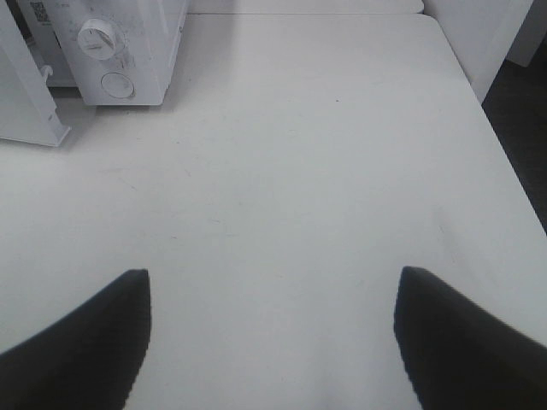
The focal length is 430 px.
Tell me whether the jaws would still fall short of the round button at 116,84 once pushed 600 mm along their axis. Answer: No.
How far should you strafe to line up with the round button at 116,84? Answer: Left 170 mm.
